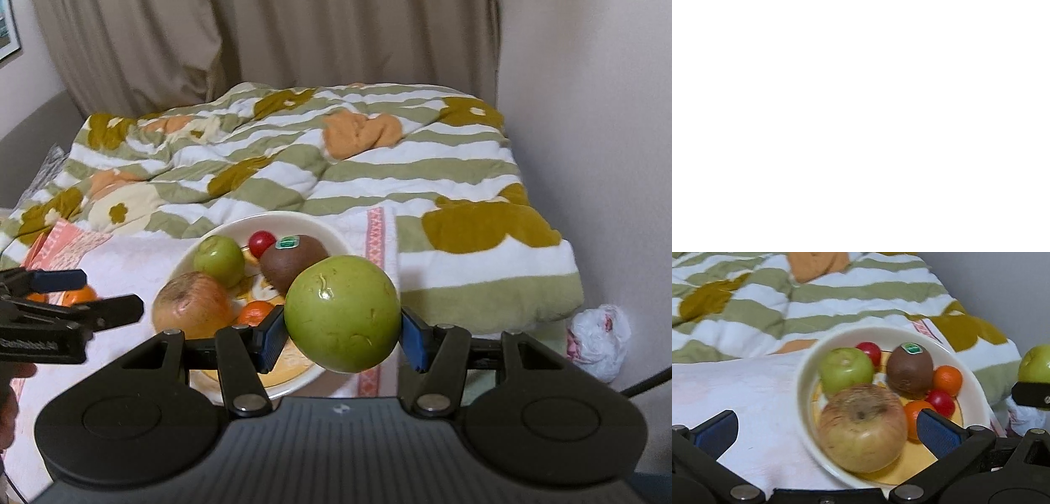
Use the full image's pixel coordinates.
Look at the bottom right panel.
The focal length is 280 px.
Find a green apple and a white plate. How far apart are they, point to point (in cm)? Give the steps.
Green apple: at (846, 370), depth ≈ 24.8 cm
White plate: at (805, 388), depth ≈ 26.7 cm
Offset in the image plane ≈ 4.2 cm
Depth offset = 26.7 − 24.8 = 1.9 cm
Distance = √(offset in the image plane² + depth offset²) = √(4.2² + 1.9²) = 4.6 cm
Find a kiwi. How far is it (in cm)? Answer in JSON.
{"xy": [910, 372], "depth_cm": 27.1}
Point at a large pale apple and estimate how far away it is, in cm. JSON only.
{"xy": [861, 434], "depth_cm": 19.2}
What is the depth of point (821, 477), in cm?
22.5
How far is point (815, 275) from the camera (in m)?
0.790
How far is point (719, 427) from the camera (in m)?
0.120
